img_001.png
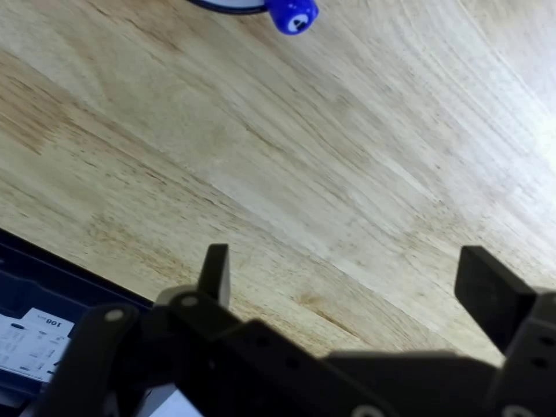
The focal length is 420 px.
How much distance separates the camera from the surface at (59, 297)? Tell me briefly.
About 618 millimeters.
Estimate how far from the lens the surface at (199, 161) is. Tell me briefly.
309 millimeters, roughly.
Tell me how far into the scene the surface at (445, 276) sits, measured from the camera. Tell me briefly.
Somewhere near 405 millimeters.
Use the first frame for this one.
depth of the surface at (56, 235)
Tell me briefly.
Approximately 324 millimeters.
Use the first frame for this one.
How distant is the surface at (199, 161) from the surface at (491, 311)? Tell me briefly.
~223 millimeters
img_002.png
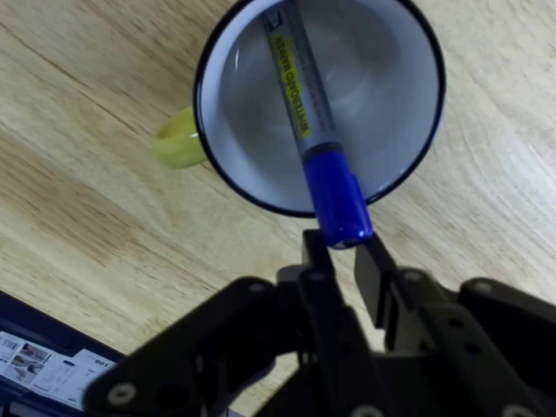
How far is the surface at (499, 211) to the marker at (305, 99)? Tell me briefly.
Just about 186 millimeters.
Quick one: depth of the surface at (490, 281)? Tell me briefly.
The depth is 123 millimeters.
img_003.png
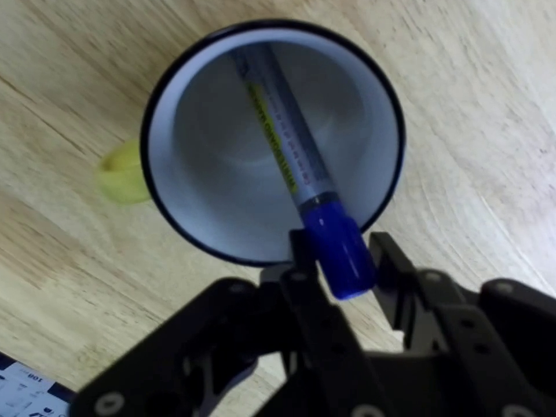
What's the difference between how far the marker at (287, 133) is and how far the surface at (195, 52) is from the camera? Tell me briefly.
by 39 millimeters
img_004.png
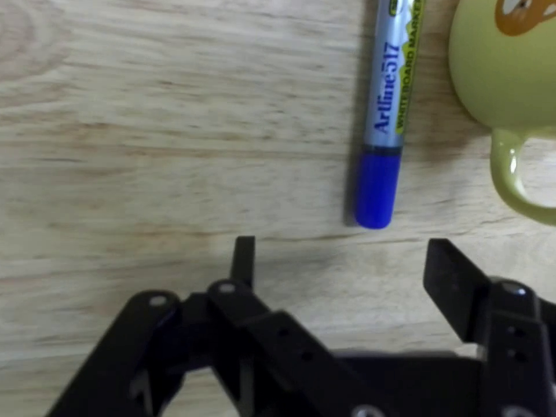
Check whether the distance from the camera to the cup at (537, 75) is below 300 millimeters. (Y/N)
Y
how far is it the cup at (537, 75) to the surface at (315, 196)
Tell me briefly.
roughly 99 millimeters
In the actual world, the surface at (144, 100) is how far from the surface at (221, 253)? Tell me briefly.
The distance is about 75 millimeters.
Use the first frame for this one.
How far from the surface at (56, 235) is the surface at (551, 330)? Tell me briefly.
I get 325 millimeters.
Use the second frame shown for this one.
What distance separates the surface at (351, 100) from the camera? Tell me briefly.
I'd estimate 233 millimeters.
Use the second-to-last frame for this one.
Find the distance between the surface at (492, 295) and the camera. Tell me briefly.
About 120 millimeters.
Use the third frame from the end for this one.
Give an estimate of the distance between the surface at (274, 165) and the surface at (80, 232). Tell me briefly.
About 164 millimeters apart.
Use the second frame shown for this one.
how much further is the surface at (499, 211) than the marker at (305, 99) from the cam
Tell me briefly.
Roughly 116 millimeters farther from the camera.
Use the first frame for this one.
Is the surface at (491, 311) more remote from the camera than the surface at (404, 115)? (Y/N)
N
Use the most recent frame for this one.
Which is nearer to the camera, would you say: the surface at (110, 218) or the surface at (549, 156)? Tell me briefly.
The surface at (110, 218), it seems.
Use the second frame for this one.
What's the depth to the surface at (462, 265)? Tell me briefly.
About 313 millimeters.
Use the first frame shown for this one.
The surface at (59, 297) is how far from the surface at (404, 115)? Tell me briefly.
Estimated: 552 millimeters.
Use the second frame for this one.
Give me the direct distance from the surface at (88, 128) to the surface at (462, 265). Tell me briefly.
They're about 271 millimeters apart.
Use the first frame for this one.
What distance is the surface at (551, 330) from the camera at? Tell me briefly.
Somewhere near 97 millimeters.
